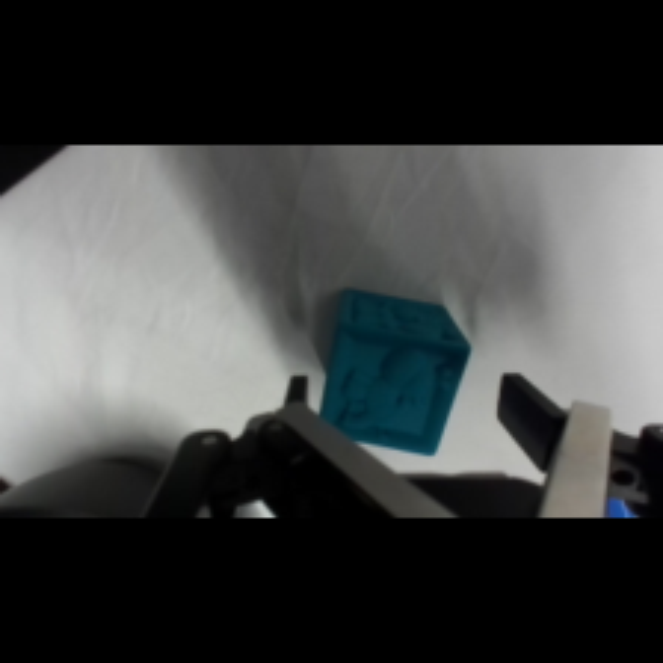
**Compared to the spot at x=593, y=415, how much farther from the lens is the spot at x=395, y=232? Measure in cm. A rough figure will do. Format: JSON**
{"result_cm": 7}

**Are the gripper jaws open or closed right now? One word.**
Open

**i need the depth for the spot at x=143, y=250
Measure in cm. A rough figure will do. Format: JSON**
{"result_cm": 19}

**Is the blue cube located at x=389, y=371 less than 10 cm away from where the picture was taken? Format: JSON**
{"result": false}

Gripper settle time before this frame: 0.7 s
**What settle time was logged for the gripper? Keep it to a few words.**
0.7 s

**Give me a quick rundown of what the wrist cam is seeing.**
A teal block with raised designs on its faces sits on a wrinkled, whitish cloth-like surface. Black and silver gripper parts come in from the bottom edge, and soft shadows fall across the surface. There are black bars above and below the picture.

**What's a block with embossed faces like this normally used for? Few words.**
Children's play and stacking

